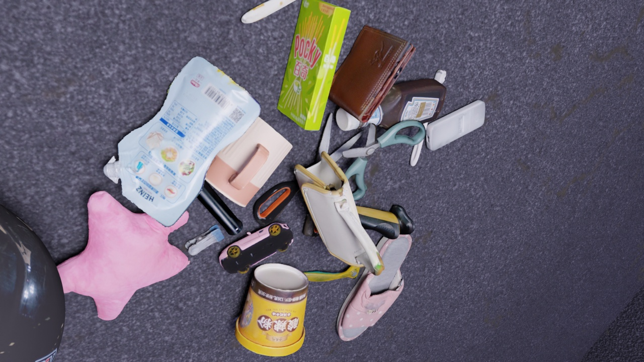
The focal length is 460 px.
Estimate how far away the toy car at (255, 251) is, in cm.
73.2
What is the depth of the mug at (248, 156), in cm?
60.7
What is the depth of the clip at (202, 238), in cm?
68.9
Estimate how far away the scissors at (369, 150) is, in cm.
76.8
